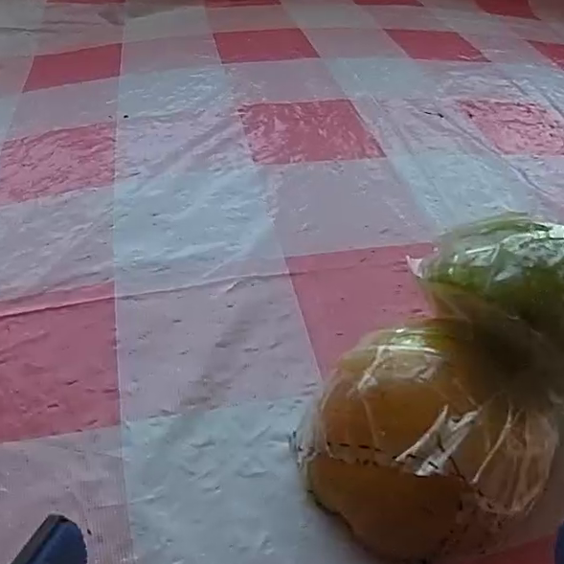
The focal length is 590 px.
**If the camera had to face away from the orange fruit at (417,447), which way would it rotate, right or left?
(1) right (2) left**
(2) left

**If a curtain were drawn across the photo starting from the left edge, would the orange fruit at (417,447) be hidden before the centre is?
(1) yes (2) no**
(2) no

